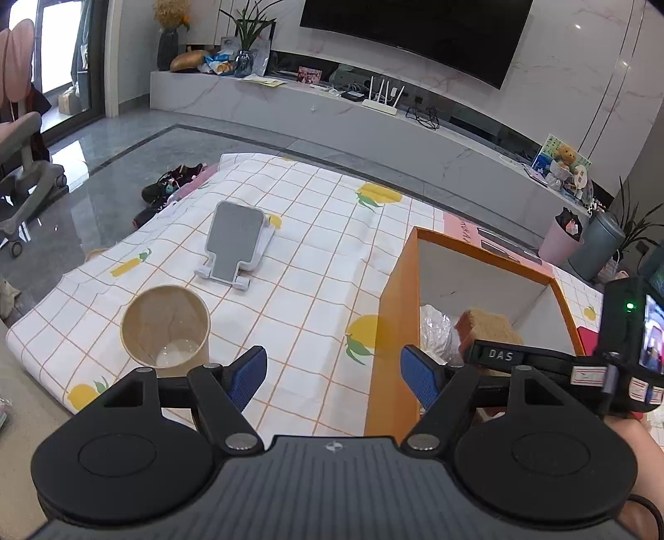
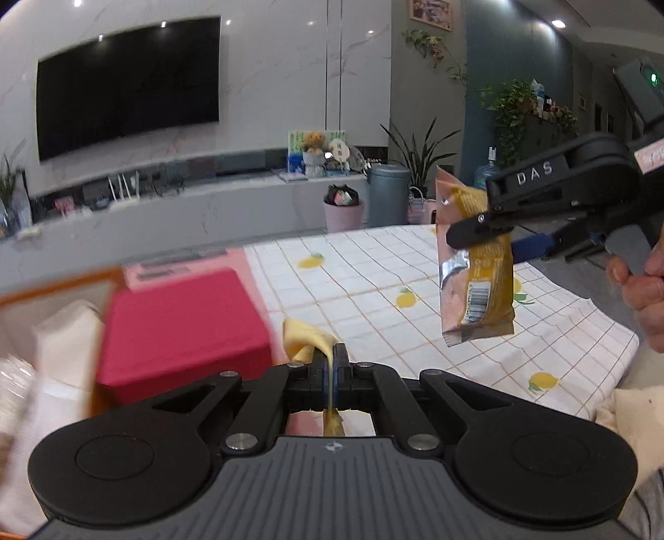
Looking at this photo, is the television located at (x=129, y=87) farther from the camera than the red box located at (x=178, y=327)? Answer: Yes.
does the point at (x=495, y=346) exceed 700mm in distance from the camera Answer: No.
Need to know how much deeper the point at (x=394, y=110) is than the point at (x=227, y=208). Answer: 357mm.
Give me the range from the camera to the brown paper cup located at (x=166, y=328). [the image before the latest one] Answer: 247mm.
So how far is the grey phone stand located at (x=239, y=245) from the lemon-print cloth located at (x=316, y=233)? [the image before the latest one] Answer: 136mm.
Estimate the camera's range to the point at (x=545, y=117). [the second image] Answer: 2172mm.
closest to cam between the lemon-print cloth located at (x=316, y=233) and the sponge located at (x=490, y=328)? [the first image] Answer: The sponge.
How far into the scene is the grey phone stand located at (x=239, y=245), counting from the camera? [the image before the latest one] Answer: 344mm.
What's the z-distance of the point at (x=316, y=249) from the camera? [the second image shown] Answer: 596mm.
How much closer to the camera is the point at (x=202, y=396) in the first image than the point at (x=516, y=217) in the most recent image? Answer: 80mm.
